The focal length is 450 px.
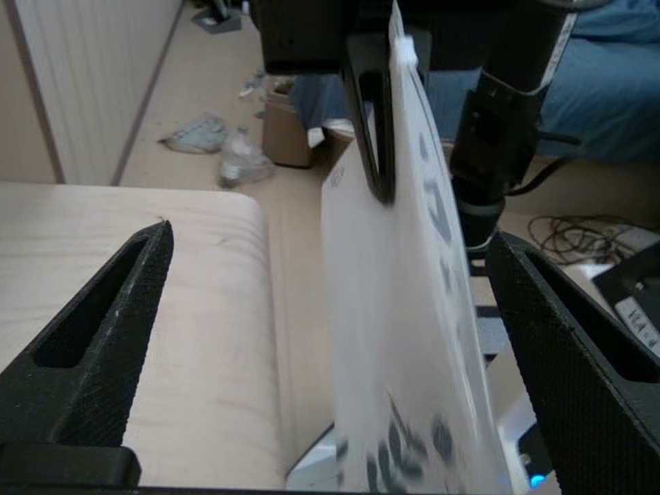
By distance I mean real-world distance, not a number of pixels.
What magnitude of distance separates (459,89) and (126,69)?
43.34 inches

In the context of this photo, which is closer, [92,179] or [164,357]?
[164,357]

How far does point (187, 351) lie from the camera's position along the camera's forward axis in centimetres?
28.5

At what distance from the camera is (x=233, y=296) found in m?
0.325

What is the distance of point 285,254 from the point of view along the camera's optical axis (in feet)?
4.509

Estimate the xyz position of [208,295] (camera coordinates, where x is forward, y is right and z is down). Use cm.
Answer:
(32.0, -8.9, 3.5)

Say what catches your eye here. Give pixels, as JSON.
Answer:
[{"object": "bag", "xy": [404, 310]}]

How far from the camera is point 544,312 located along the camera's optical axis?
0.097 meters

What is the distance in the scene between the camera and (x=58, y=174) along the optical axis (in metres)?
0.372

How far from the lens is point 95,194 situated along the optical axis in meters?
0.375

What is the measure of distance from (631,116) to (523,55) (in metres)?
1.205

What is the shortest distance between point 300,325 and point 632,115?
1.156m

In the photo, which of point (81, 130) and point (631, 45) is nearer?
point (81, 130)

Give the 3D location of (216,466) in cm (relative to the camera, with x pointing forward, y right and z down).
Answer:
(24.1, -6.3, 12.1)

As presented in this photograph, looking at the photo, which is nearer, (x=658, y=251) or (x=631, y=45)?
(x=658, y=251)

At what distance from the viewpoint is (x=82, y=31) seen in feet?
3.527

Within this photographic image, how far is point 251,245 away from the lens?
0.370 m

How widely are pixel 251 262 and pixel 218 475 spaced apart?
164 mm
